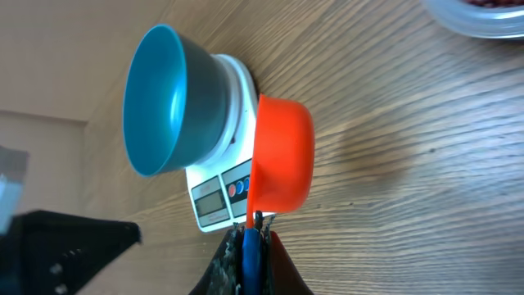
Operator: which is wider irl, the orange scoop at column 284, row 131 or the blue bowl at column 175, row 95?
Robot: The blue bowl.
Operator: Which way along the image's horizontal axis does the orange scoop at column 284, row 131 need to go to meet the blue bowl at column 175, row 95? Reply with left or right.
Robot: Left.
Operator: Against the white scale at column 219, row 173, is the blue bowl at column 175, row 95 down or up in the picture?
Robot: Up.
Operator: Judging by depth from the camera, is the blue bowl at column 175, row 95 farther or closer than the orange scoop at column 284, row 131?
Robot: Farther.
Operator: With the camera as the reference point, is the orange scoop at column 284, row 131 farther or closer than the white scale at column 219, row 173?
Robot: Closer.
